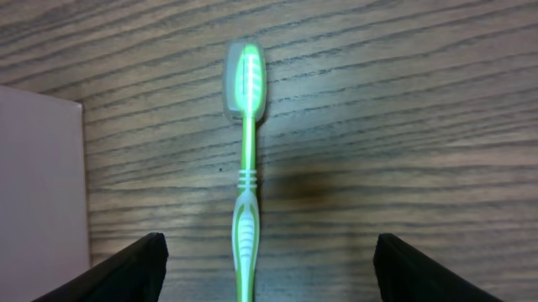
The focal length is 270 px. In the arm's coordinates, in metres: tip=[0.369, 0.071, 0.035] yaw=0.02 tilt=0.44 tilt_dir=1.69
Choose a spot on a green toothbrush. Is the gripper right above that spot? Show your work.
Green toothbrush: at (244, 79)
Where the gripper would land: (270, 218)
Error right in the image ≈ -0.012 m
Error up in the image ≈ 0.065 m
Image right, in the arm's axes = (cos(yaw), sin(yaw)) = (cos(0.02), sin(0.02)) = (1.000, 0.020)
Image up, in the arm's axes = (-sin(yaw), cos(yaw)) = (-0.020, 1.000)
Move = error right * image right + error up * image up = -0.012 * (1.000, 0.020) + 0.065 * (-0.020, 1.000) = (-0.013, 0.065) m
New position = tip + move = (0.369, 0.071) + (-0.013, 0.065) = (0.356, 0.136) m
Length of the move = sqrt((-0.013)^2 + 0.065^2) = 0.066 m
Lined up (within 0.02 m)? 0.066 >= 0.02, so no
